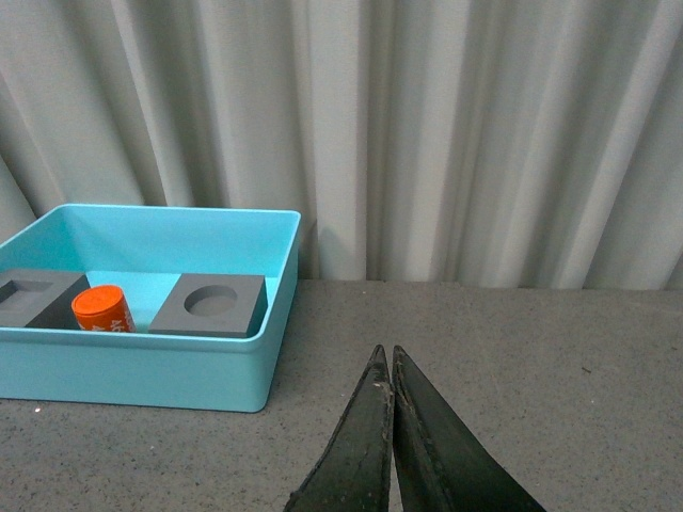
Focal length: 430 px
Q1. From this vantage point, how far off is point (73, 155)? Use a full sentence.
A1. The distance between the lens and point (73, 155) is 50.8 cm.

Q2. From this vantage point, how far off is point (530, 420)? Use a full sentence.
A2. The distance between the lens and point (530, 420) is 39.4 cm.

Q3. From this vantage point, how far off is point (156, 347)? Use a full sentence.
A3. The distance between the lens and point (156, 347) is 34.7 cm.

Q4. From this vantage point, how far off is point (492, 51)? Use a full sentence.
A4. The distance between the lens and point (492, 51) is 47.3 cm.

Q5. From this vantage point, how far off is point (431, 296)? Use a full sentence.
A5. The distance between the lens and point (431, 296) is 55.9 cm.

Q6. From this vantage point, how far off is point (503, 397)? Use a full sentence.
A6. The distance between the lens and point (503, 397) is 41.6 cm.

